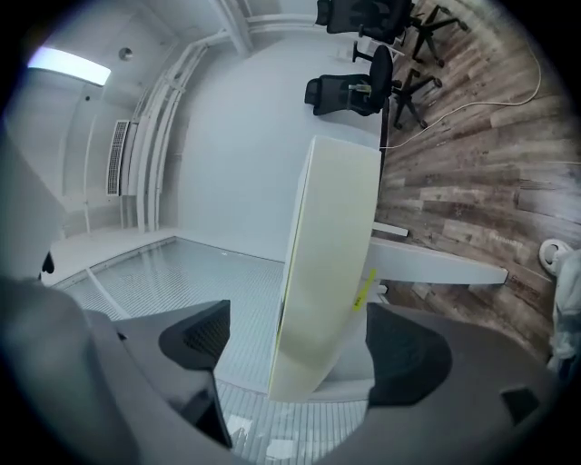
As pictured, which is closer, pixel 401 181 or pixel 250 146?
pixel 401 181

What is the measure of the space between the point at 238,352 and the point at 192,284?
1.966 ft

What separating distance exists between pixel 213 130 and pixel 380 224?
2115 millimetres

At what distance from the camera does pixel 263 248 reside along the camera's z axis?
1.48m

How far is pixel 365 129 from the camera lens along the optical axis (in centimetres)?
126.4

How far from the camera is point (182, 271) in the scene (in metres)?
0.91

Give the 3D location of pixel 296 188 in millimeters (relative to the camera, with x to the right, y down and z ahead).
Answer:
(41, -486, 1402)

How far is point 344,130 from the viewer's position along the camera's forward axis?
1281 millimetres

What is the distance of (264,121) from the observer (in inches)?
50.70

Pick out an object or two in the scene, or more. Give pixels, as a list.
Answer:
- pale cream flat board [331,254]

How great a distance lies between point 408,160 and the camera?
3.069 feet

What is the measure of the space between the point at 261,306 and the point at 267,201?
104.3cm

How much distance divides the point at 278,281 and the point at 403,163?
1582 millimetres

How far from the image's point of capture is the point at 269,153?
136.2 centimetres

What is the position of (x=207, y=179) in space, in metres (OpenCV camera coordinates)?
(-1.054, -0.683, 1.474)

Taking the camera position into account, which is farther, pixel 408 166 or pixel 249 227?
pixel 249 227

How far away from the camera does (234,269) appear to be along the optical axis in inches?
44.14
